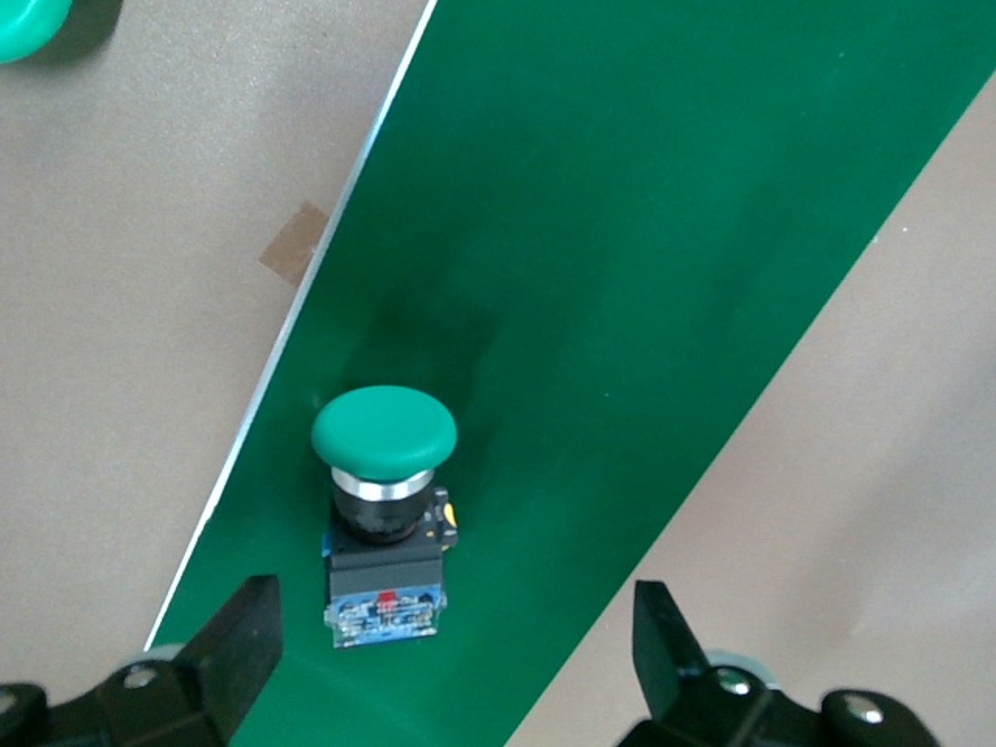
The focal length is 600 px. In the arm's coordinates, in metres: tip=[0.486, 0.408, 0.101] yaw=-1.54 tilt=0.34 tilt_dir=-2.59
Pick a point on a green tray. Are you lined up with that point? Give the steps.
Green tray: at (613, 201)
Spot straight below the gripper: (447, 512)
Offset right in the picture ~ 0.051 m
Offset up in the picture ~ 0.098 m
Picture right, in the arm's axes = (cos(yaw), sin(yaw)) = (cos(-1.54), sin(-1.54)) = (0.031, -1.000)
Picture up, in the arm's axes = (-sin(yaw), cos(yaw)) = (1.000, 0.031)
Move = offset right * picture right + offset up * picture up = 0.051 * (0.031, -1.000) + 0.098 * (1.000, 0.031) = (0.100, -0.048) m
Target = tip + move = (0.486, 0.408) + (0.100, -0.048) = (0.586, 0.360) m
Length of the move = sqrt(0.100**2 + (-0.048)**2) = 0.111 m
Lined up (within 0.02 m)? 0.111 >= 0.02, so no
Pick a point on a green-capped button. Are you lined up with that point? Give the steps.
Green-capped button: at (385, 434)
Spot straight below the gripper: (447, 512)
Offset right in the picture ~ -0.015 m
Offset up in the picture ~ 0.050 m
Picture right, in the arm's axes = (cos(yaw), sin(yaw)) = (cos(-1.54), sin(-1.54)) = (0.031, -1.000)
Picture up, in the arm's axes = (-sin(yaw), cos(yaw)) = (1.000, 0.031)
Move = offset right * picture right + offset up * picture up = -0.015 * (0.031, -1.000) + 0.050 * (1.000, 0.031) = (0.050, 0.017) m
Target = tip + move = (0.486, 0.408) + (0.050, 0.017) = (0.536, 0.425) m
Length of the move = sqrt(0.050**2 + 0.017**2) = 0.053 m
Lined up (within 0.02 m)? 0.053 >= 0.02, so no
